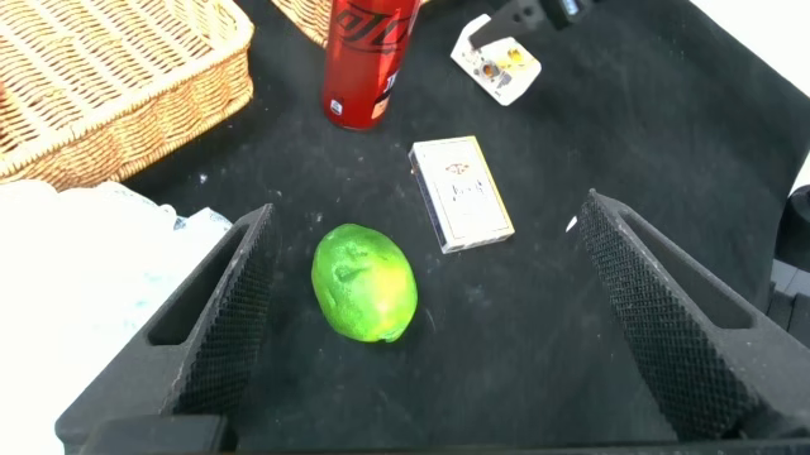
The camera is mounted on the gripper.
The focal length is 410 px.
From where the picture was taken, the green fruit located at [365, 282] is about 24.6 centimeters away.
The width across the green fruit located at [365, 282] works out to 6.5 centimeters.
